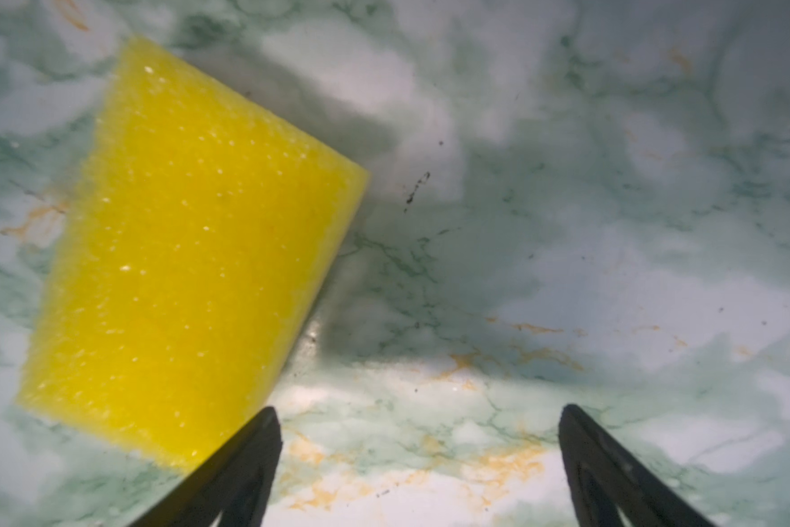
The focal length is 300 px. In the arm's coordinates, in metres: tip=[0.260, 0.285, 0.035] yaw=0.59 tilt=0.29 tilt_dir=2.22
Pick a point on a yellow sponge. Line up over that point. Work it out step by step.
Yellow sponge: pixel (214, 206)
Where the gripper would land: (416, 377)
Offset right in the image: about -0.058 m
Offset up in the image: about 0.063 m
Image right, in the arm's axes = (cos(yaw), sin(yaw)) = (cos(0.59), sin(0.59)) = (0.831, 0.556)
Image up, in the arm's axes = (-sin(yaw), cos(yaw)) = (-0.556, 0.831)
Move = offset right * image right + offset up * image up = -0.058 * (0.831, 0.556) + 0.063 * (-0.556, 0.831) = (-0.083, 0.020) m
New position = tip + move = (0.260, 0.285) + (-0.083, 0.020) = (0.177, 0.305) m
Distance to move = sqrt((-0.083)^2 + 0.020^2) = 0.085 m
Lined up already (within 0.02 m)? 0.085 >= 0.02, so no
